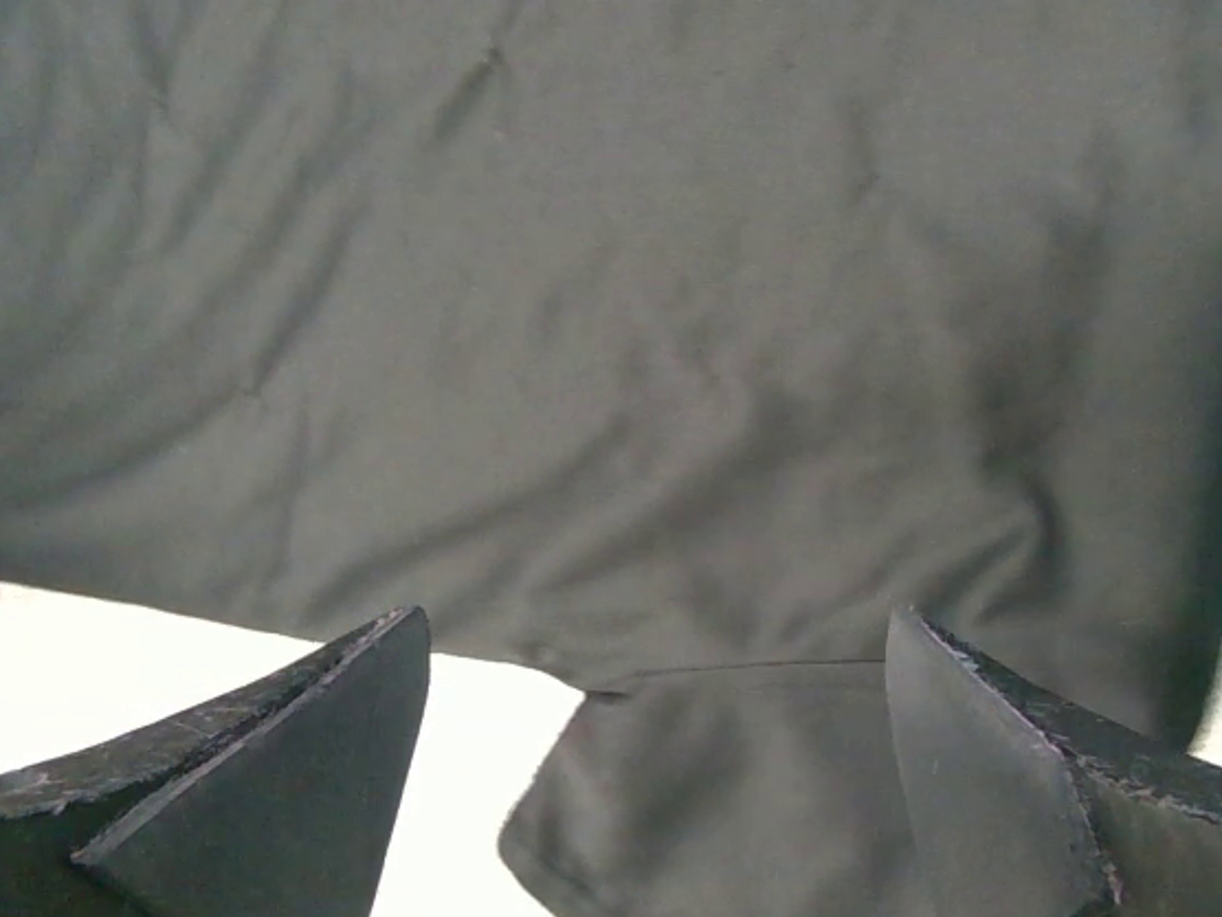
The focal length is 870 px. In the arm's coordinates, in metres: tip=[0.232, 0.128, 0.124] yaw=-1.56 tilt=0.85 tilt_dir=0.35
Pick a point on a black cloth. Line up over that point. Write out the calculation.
Black cloth: pixel (669, 339)
Where the gripper would land: (809, 553)
Offset right in the picture: about -0.044 m
Offset up in the picture: about 0.064 m
Picture right, in the arm's axes = (cos(yaw), sin(yaw)) = (cos(-1.56), sin(-1.56)) = (0.011, -1.000)
Picture up, in the arm's axes = (-sin(yaw), cos(yaw)) = (1.000, 0.011)
Move = offset right * picture right + offset up * picture up = -0.044 * (0.011, -1.000) + 0.064 * (1.000, 0.011) = (0.064, 0.045) m
New position = tip + move = (0.232, 0.128) + (0.064, 0.045) = (0.296, 0.173) m
Distance to move = sqrt(0.064^2 + 0.045^2) = 0.078 m
Already lined up (within 0.02 m)? 0.078 >= 0.02, so no
